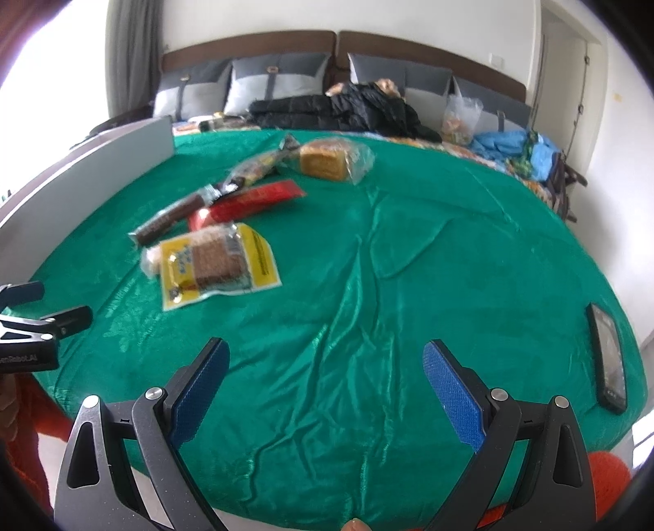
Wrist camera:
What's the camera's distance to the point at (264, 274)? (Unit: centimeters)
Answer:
20.9 cm.
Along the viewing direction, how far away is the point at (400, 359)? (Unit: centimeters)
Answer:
16.2 cm.
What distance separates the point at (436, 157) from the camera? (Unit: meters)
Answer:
0.529 m.
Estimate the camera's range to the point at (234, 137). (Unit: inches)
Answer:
21.6 in.
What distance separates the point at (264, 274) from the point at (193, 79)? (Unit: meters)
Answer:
1.645 m.
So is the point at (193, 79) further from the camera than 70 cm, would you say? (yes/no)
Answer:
Yes.
